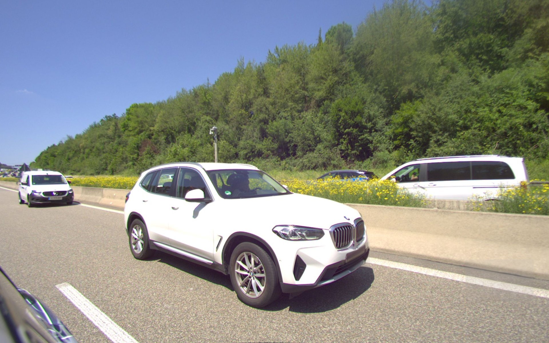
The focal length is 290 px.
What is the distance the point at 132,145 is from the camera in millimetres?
79986

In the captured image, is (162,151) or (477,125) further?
(162,151)

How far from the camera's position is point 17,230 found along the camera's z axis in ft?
25.6

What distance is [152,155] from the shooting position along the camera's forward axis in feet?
256

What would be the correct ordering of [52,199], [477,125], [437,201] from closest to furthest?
[437,201] → [52,199] → [477,125]

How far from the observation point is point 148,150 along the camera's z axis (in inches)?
3022

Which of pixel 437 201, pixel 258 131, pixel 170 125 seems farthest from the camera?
pixel 170 125

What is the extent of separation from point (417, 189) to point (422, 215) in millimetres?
1696

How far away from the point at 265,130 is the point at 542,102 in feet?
119

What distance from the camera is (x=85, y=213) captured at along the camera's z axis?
1171 centimetres

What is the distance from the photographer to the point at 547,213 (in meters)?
3.97

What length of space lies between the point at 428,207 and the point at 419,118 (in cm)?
2833

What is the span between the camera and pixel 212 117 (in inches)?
2702

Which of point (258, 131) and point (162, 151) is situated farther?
point (162, 151)

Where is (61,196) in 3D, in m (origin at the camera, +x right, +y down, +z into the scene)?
(-11.29, 1.38, 15.45)

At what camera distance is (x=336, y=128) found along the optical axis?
3664 centimetres

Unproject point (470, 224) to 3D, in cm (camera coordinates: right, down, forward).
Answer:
(315, 82, 448)

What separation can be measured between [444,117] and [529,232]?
27247 millimetres

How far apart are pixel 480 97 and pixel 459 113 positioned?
222 cm

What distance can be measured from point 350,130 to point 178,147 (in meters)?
41.5

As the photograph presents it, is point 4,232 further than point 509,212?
Yes

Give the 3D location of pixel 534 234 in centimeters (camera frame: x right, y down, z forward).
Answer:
(371, 87, 400)

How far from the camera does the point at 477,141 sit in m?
25.7
